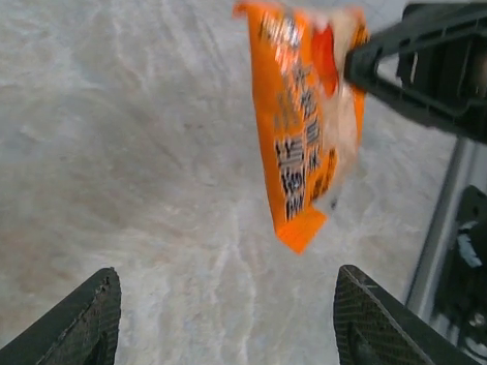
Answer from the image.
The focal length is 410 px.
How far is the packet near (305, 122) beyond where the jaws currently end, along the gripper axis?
7.2 cm
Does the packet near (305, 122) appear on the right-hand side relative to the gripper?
Yep
